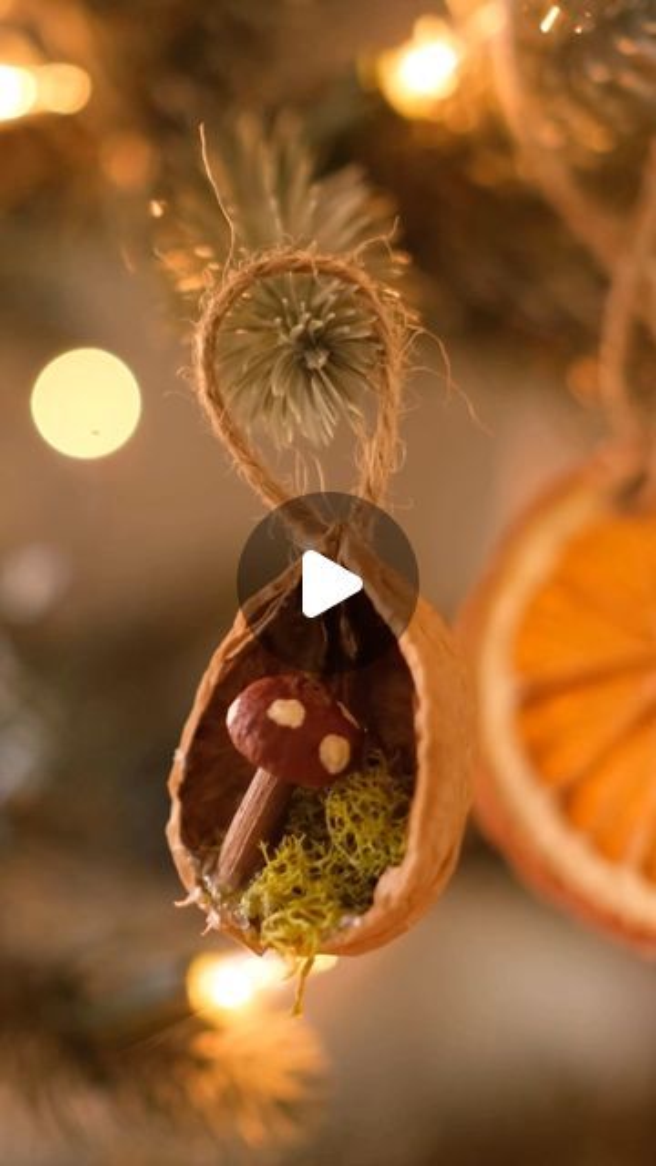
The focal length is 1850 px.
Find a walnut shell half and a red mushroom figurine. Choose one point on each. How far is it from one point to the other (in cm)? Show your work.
Walnut shell half: at (376, 700), depth ≈ 17.7 cm
Red mushroom figurine: at (283, 758), depth ≈ 16.9 cm
Offset across the image ≈ 1.0 cm
Depth offset = 17.7 - 16.9 = 0.8 cm
Straight-line distance = sqrt(offset across the image^2 + depth offset^2) = sqrt(1.0^2 + 0.8^2) = 1.3 cm
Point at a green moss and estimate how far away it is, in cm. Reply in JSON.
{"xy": [328, 860], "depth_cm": 17.5}
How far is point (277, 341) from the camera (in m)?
0.179
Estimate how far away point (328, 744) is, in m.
0.171
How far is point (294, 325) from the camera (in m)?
0.178
